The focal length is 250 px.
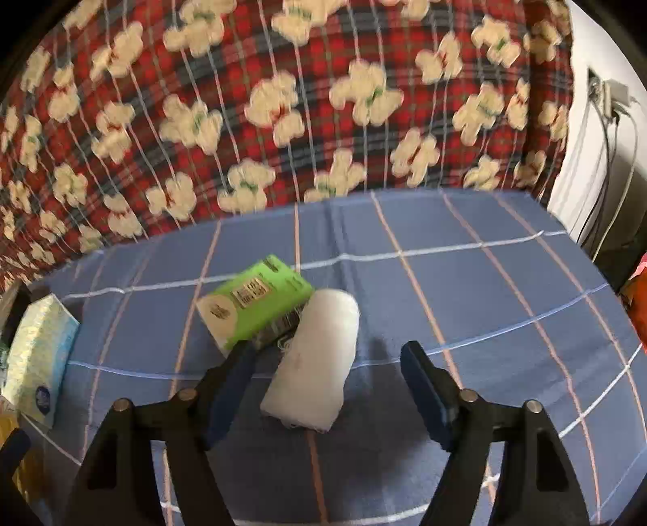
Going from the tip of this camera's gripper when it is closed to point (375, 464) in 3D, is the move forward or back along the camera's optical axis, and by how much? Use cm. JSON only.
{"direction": "back", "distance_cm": 3.1}

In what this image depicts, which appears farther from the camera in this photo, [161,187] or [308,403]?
[161,187]

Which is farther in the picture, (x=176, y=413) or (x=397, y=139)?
(x=397, y=139)

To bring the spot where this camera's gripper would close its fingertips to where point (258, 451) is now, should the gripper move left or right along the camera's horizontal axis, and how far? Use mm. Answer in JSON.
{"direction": "left", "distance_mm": 38}

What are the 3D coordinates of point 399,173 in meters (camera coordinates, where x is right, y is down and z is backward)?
(0.089, -0.127, -0.273)

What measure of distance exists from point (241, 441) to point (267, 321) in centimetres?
7.3

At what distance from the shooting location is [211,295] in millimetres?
155

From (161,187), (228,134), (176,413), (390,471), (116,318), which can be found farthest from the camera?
(161,187)

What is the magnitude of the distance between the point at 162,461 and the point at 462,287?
9.71 inches

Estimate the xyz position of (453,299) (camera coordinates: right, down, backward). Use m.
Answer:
(0.095, 0.015, -0.170)

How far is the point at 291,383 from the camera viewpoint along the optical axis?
113mm

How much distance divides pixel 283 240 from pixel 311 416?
170 mm

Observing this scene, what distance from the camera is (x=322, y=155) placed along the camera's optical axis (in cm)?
25.2

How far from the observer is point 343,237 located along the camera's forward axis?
23.1 centimetres

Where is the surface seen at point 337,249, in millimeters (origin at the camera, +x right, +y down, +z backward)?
(10, -26, -219)

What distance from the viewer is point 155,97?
156 millimetres

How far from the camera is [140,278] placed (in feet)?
0.710

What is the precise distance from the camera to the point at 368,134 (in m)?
0.237

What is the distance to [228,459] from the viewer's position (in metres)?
0.103

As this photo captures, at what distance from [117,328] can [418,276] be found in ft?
0.903

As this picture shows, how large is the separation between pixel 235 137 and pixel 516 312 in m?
0.311

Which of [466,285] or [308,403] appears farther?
[466,285]

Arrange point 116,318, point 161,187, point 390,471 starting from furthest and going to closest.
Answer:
point 161,187, point 116,318, point 390,471

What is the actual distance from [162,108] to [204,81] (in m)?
0.053

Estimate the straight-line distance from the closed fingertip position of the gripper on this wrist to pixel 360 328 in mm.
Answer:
38

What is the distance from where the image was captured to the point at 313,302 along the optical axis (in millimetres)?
142

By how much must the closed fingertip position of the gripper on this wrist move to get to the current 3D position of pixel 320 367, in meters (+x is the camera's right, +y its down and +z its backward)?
(-0.004, 0.007, 0.012)
